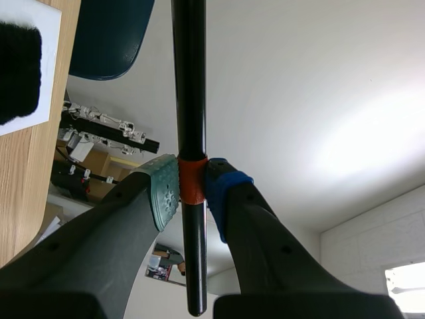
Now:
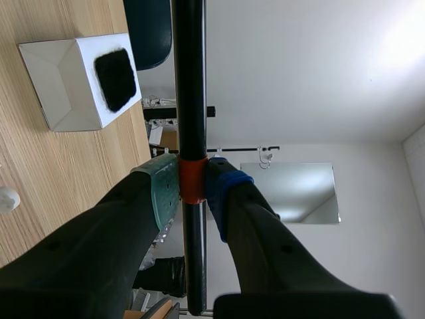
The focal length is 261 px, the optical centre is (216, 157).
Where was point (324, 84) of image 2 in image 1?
[272, 159]
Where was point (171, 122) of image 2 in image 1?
[106, 142]
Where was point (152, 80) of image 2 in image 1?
[100, 91]
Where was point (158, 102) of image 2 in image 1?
[98, 117]
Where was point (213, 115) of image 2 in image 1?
[155, 151]
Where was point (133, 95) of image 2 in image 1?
[27, 115]
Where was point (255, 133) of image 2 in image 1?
hidden
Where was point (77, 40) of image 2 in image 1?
out of view
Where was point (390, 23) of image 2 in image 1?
[344, 128]
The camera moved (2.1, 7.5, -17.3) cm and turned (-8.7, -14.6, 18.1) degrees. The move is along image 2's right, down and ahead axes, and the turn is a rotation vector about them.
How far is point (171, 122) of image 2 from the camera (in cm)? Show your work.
In image 1: (106, 142)
Lens distortion: small
Without the rotation = (106, 142) rotated by (8.7, 14.6, -18.1) degrees = (171, 128)
Parallax in y = 128 - 122 = 6 px, too small to triangulate
Estimated depth ≈ 221.7 cm
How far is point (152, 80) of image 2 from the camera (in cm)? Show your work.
In image 1: (100, 91)
Lens distortion: small
Without the rotation = (100, 91) rotated by (8.7, 14.6, -18.1) degrees = (150, 83)
Parallax in y = 83 - 80 = 3 px, too small to triangulate
Estimated depth ≈ 193.8 cm
